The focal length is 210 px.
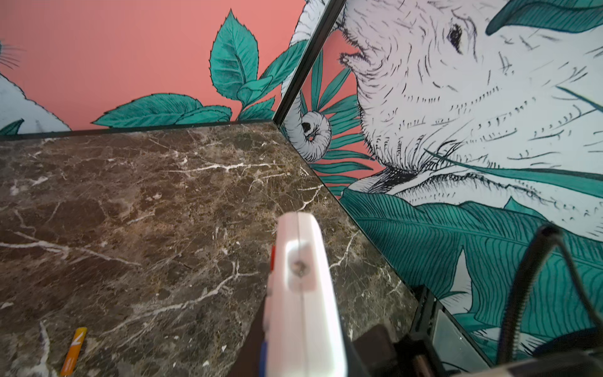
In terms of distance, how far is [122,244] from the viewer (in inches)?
13.31

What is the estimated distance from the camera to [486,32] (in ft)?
1.449

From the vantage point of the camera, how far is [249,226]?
0.472 m

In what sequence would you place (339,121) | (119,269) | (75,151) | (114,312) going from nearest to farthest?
(114,312)
(119,269)
(75,151)
(339,121)

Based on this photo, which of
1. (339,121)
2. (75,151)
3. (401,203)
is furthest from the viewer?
(339,121)

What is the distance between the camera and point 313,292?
6.9 cm

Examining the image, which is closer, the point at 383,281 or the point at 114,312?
the point at 114,312

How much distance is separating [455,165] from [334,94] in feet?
1.293

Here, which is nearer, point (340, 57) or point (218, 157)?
point (218, 157)

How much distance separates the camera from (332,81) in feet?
2.256

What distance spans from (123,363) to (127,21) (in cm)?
50.8

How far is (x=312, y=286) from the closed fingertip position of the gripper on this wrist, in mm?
31

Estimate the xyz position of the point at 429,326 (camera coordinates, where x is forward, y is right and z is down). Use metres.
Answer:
(0.068, 0.043, 0.044)

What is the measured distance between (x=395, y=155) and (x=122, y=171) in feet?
2.164

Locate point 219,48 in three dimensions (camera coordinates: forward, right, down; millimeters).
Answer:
(516, -184, -304)

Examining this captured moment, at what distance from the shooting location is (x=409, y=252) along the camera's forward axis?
2.133 feet

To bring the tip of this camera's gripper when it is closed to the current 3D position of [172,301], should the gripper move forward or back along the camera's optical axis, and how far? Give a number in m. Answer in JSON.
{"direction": "forward", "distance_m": 0.232}

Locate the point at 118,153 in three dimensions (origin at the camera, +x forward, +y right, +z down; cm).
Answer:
(42.7, -35.6, -5.3)

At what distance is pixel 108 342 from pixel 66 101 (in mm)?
405

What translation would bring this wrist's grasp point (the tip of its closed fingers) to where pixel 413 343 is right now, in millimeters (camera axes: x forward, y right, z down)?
(50, 81, 53)

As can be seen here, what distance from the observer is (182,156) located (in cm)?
49.7

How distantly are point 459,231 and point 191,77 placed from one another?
77.7 centimetres

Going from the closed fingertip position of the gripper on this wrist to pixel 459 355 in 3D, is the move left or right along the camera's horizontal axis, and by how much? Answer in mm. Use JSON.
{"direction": "right", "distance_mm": 44}

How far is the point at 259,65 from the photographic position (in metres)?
0.623

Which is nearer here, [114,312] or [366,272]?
[114,312]

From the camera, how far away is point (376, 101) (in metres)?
0.614

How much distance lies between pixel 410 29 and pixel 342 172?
408mm
